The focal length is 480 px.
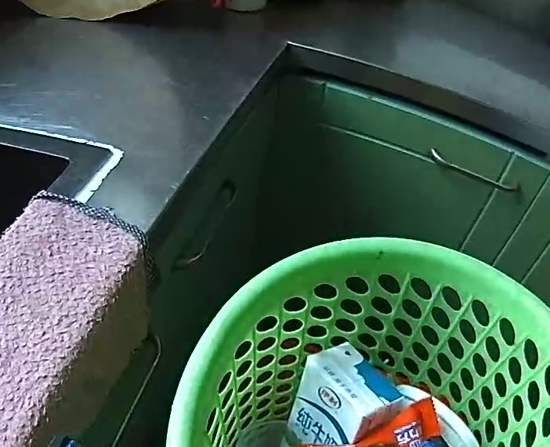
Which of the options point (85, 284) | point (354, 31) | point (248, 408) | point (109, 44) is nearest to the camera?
point (85, 284)

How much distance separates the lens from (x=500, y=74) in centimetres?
63.9

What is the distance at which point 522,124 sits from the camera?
1.814 ft

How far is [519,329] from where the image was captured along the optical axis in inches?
11.46

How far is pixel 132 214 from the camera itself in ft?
1.091

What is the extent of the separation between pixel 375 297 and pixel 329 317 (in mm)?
35

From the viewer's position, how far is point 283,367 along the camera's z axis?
1.092ft

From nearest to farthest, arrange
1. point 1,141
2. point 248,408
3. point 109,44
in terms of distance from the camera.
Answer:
point 248,408 < point 1,141 < point 109,44

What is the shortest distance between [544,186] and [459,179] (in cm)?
12.1

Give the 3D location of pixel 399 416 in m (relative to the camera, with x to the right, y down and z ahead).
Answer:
(0.087, 0.128, 0.302)

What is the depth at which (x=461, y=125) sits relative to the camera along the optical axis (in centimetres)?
58.8

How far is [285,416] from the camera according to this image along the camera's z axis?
0.384m

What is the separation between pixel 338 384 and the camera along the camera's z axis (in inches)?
12.04

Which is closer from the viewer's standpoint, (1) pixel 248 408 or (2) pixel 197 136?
(1) pixel 248 408

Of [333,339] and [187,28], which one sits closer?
[333,339]

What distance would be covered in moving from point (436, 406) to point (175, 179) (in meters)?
0.256

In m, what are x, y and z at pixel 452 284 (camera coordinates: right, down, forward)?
(0.119, 0.037, 0.308)

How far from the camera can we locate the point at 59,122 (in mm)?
407

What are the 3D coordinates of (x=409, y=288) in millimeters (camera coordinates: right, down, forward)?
(91, 42, 316)

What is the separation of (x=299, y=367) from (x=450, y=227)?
0.430 meters

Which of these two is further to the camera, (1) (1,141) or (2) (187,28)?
(2) (187,28)

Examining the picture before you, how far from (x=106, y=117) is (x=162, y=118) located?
0.168 ft

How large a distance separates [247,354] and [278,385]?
85 millimetres
